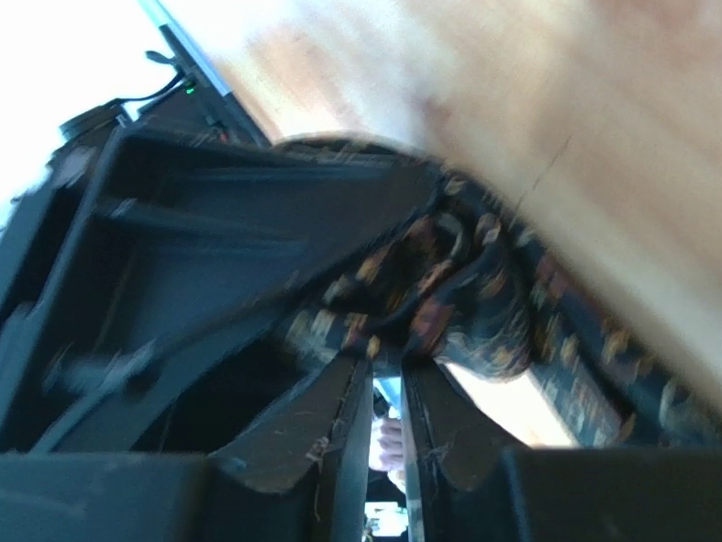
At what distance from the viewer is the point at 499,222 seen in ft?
0.42

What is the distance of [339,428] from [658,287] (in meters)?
0.06

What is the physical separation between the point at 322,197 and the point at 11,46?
2.510 feet

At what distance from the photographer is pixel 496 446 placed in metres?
0.08

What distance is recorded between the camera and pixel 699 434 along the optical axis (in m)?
0.10

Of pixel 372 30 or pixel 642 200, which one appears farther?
pixel 372 30

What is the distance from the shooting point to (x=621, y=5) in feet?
0.22

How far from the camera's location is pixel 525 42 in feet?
0.29

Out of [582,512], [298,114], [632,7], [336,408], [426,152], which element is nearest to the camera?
[582,512]

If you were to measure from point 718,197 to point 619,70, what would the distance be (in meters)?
0.02

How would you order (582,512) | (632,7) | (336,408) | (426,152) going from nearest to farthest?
1. (582,512)
2. (632,7)
3. (336,408)
4. (426,152)

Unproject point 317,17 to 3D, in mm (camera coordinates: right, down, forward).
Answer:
(-12, -72, 170)

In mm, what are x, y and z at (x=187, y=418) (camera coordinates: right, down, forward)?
(-50, 42, 171)

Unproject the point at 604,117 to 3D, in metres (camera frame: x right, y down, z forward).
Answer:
(0.034, -0.022, 0.082)

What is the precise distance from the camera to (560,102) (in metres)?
0.09

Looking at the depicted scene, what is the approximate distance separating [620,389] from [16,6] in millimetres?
836

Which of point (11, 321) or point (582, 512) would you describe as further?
point (11, 321)

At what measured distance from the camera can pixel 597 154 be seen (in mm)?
88

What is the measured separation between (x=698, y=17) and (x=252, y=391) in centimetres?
14.0

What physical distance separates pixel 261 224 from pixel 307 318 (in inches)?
0.96

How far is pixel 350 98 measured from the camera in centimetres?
18.9

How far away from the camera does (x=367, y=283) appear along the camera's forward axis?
13.5cm

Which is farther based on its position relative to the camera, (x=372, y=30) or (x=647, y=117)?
(x=372, y=30)
